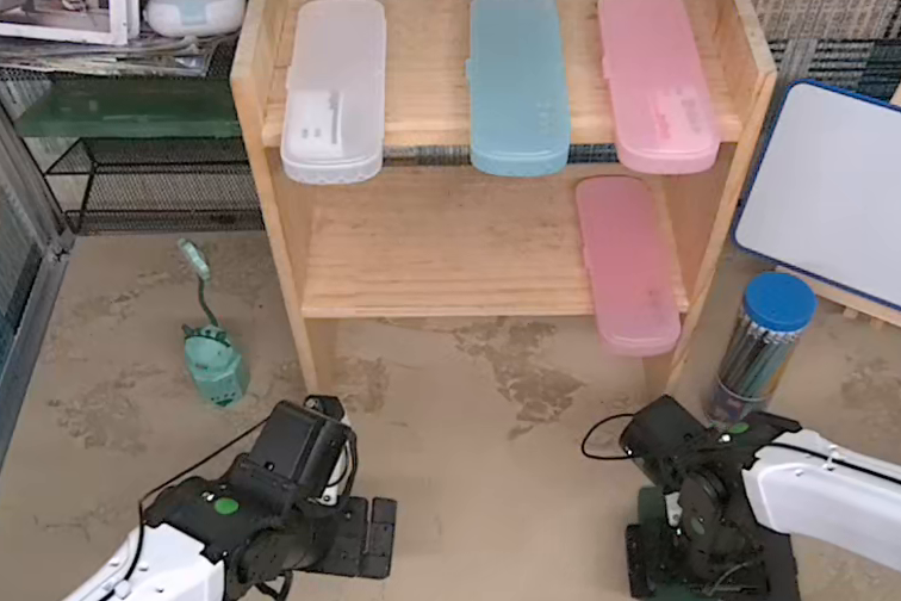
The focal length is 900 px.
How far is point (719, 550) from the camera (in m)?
0.748
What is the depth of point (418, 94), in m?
0.724
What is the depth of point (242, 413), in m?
1.042
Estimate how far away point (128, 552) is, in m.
0.550
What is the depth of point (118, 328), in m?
1.131
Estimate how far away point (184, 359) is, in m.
0.997
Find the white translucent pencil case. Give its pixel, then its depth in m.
(336, 88), 0.702 m
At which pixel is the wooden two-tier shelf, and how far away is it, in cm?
(470, 155), 66.5 cm
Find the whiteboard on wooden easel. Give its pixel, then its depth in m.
(828, 178), 0.952 m
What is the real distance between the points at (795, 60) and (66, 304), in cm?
96.0
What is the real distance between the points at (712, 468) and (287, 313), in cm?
41.6
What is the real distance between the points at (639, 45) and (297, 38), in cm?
28.2
